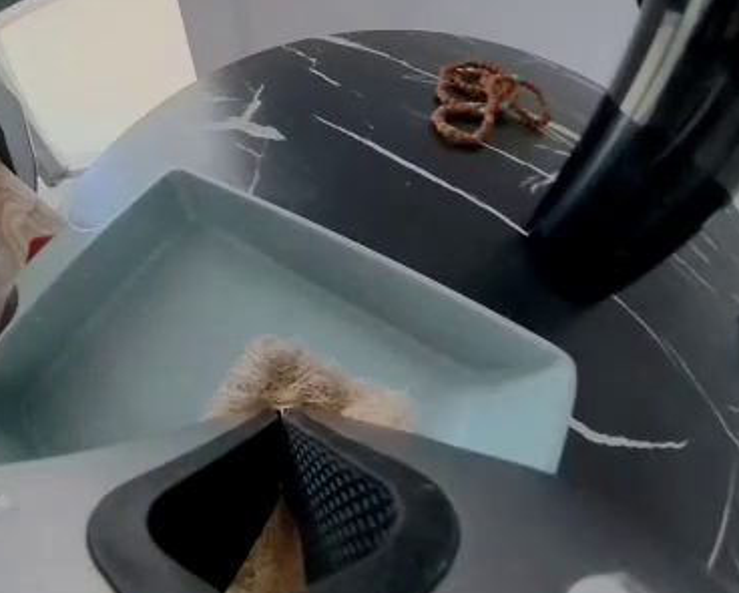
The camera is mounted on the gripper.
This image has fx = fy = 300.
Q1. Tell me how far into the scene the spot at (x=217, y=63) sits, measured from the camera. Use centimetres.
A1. 45.9cm

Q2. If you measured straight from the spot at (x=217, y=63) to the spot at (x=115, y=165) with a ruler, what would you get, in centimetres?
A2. 49.2cm

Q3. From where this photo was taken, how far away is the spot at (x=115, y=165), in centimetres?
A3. 16.3cm

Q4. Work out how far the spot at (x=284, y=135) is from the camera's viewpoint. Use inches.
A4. 7.9in

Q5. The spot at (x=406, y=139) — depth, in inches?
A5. 8.6in

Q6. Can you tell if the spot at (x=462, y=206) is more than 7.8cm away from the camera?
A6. yes

